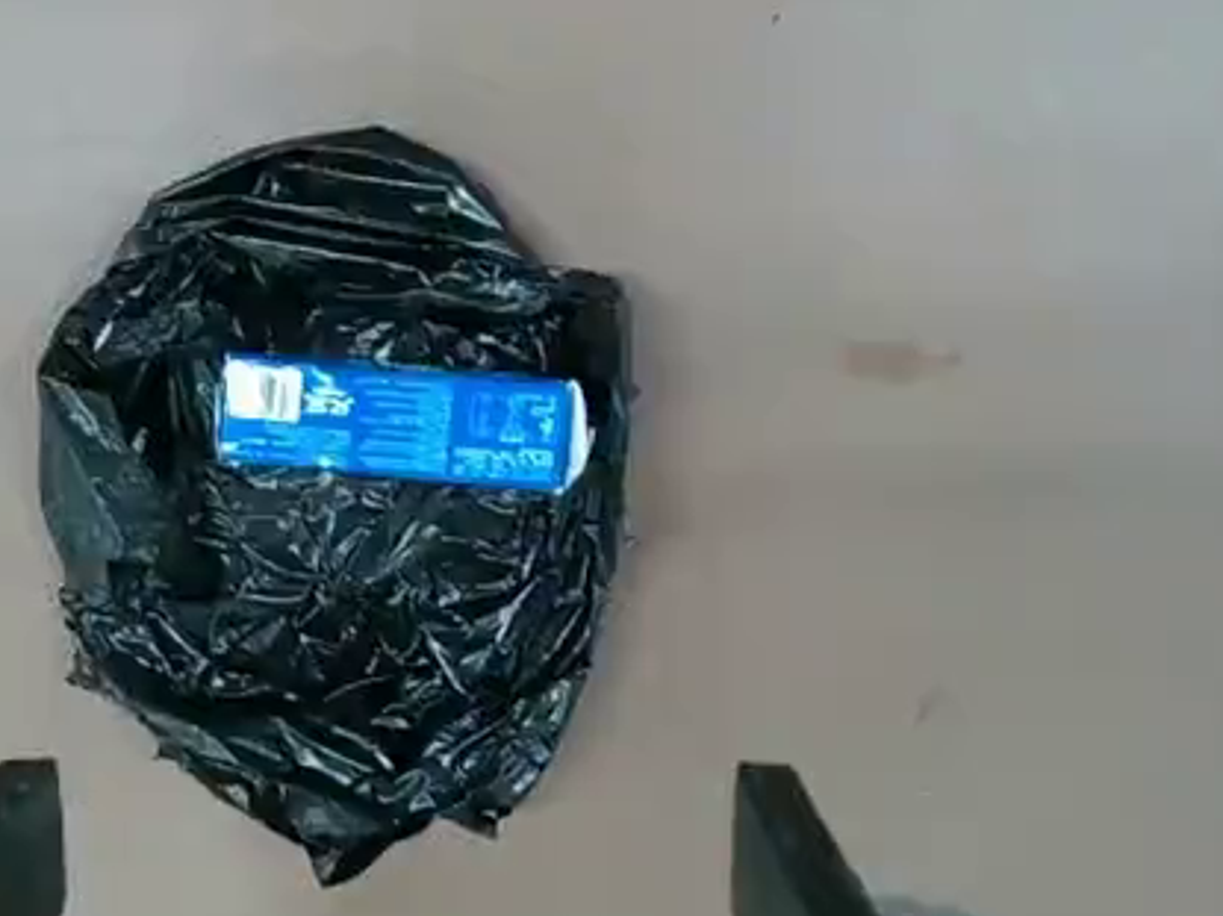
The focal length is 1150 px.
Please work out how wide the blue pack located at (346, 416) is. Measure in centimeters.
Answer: Around 5.3 cm.
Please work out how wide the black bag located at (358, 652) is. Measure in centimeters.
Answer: Around 32.8 cm.
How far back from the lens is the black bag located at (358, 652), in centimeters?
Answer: Around 65.5 cm.
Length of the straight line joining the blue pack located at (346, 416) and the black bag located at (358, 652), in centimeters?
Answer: Around 15.9 cm.
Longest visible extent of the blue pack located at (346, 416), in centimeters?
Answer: Around 18.7 cm.
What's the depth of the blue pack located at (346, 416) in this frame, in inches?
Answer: Around 22.5 in.
